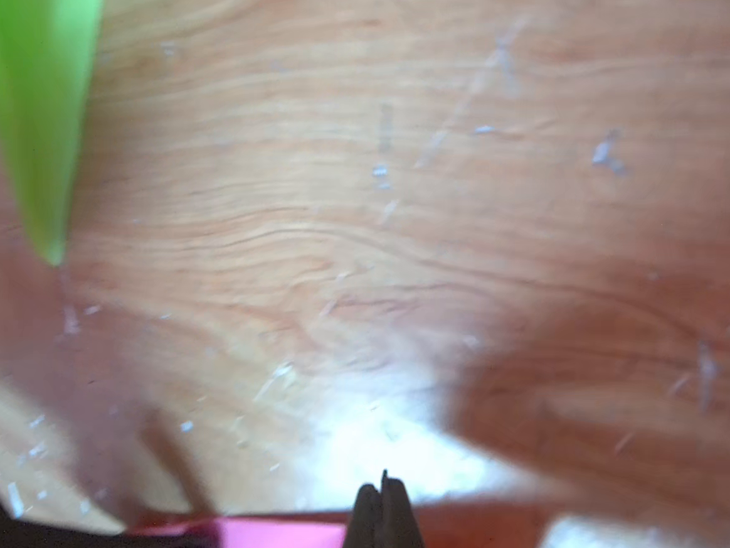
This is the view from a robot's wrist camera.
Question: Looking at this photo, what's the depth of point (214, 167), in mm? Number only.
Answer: 144

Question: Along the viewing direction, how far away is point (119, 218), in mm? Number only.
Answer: 176

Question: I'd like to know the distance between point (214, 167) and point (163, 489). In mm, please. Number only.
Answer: 129

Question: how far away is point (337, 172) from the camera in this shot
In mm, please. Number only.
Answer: 118

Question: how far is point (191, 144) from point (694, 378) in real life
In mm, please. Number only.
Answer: 155

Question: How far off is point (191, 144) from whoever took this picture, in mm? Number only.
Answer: 148

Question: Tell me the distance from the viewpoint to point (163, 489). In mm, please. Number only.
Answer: 183

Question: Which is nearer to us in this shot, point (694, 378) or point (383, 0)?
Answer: point (694, 378)

